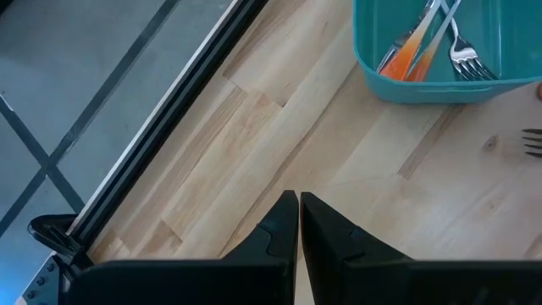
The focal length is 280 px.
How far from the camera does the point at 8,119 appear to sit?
160.4 cm

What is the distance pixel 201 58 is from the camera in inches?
12.35

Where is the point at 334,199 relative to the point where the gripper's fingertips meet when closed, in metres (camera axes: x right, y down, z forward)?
(0.050, 0.024, 0.159)

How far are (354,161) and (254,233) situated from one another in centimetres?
21.7

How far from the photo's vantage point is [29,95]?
1588 millimetres

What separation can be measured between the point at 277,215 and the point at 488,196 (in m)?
0.241

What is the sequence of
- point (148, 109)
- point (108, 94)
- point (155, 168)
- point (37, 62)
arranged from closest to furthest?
1. point (155, 168)
2. point (148, 109)
3. point (108, 94)
4. point (37, 62)

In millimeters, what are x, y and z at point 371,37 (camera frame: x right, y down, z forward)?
(98, -118, 273)

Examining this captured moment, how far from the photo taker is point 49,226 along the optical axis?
32.9 cm

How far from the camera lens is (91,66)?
58.63 inches

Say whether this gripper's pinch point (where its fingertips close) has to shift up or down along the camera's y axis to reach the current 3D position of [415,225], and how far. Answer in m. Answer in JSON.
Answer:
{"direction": "down", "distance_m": 0.045}

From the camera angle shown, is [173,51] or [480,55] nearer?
[480,55]

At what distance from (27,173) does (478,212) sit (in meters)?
1.988

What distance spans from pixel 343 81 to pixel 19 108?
204.8 centimetres

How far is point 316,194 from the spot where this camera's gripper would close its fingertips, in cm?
17.0

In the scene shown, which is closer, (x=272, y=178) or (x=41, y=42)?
(x=272, y=178)

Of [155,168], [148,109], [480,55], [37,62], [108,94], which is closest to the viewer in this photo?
[480,55]

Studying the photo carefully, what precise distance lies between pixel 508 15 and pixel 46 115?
6.456 feet

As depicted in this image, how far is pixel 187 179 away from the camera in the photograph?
1.036ft

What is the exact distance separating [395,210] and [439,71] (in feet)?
0.450

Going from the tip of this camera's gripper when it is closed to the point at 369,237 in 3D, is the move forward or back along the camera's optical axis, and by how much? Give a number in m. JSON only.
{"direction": "back", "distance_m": 0.042}

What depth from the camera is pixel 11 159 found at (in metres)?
1.548

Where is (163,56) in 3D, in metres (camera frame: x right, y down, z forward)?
(-0.553, -0.495, 1.366)

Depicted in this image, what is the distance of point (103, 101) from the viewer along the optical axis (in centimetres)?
142.6

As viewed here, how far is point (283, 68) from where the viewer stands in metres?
0.304

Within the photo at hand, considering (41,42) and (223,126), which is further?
(41,42)

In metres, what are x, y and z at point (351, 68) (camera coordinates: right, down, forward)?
(0.081, -0.090, 0.284)
